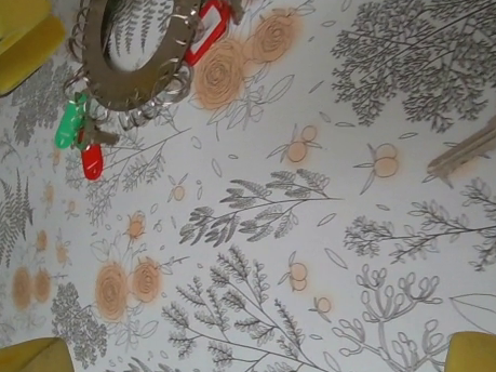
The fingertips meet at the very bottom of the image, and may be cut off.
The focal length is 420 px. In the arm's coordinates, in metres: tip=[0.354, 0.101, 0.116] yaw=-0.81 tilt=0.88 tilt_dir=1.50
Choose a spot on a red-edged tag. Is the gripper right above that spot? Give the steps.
Red-edged tag: at (215, 14)
Spot straight below the gripper: (417, 309)
Offset right in the image ≈ -0.105 m
Offset up in the image ≈ 0.171 m
Image right, in the arm's axes = (cos(yaw), sin(yaw)) = (cos(-0.81), sin(-0.81)) = (0.689, -0.724)
Image up, in the arm's axes = (-sin(yaw), cos(yaw)) = (0.724, 0.689)
Move = offset right × image right + offset up × image up = -0.105 × (0.689, -0.724) + 0.171 × (0.724, 0.689) = (0.051, 0.194) m
Target = tip + move = (0.354, 0.101) + (0.051, 0.194) = (0.405, 0.295) m
Length of the move = √(0.051² + 0.194²) = 0.201 m
Lined up (within 0.02 m)? 0.201 ≥ 0.02, so no
